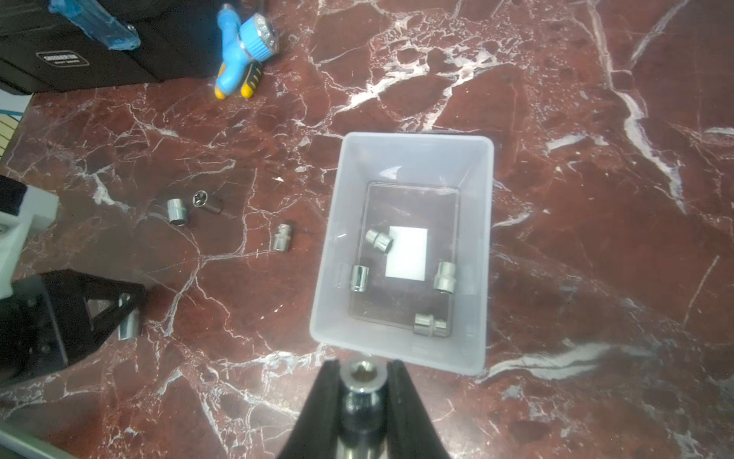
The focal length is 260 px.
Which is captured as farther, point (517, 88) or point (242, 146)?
point (242, 146)

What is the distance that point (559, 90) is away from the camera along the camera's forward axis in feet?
0.79

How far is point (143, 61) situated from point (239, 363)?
35.6cm

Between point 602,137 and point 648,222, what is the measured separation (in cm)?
7.5

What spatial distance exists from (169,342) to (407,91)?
33.1cm

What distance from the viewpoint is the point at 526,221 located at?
0.721 ft

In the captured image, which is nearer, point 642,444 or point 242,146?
point 642,444

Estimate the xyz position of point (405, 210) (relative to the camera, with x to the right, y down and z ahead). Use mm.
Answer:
(42, -14, 242)

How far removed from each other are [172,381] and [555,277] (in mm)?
347

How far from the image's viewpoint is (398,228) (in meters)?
0.24

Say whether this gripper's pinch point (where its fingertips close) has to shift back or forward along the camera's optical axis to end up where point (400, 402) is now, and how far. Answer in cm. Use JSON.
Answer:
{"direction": "back", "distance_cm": 2.4}

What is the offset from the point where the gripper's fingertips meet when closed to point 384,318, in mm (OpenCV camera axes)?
(20, 24, 128)

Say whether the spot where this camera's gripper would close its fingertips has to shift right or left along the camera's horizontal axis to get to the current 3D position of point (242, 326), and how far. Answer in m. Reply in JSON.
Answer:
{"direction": "left", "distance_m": 0.111}

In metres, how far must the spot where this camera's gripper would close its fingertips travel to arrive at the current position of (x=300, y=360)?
0.15

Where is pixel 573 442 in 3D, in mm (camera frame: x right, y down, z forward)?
(153, 145, 185)

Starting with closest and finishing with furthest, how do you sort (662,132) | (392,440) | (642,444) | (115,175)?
1. (392,440)
2. (642,444)
3. (662,132)
4. (115,175)

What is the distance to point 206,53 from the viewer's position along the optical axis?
0.32 metres

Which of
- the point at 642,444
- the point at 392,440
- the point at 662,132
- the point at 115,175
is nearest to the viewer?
the point at 392,440

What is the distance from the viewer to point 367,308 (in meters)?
0.23

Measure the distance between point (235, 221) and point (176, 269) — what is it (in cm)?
7.7

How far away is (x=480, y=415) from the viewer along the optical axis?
19.5 centimetres

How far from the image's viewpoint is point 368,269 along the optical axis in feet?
0.77

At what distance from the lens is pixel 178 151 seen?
0.988 feet

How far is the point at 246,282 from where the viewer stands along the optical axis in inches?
9.89

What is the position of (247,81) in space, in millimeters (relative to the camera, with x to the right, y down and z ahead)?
(-130, -155, 297)

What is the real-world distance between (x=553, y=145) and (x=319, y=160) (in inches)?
8.60

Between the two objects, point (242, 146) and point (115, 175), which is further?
point (115, 175)
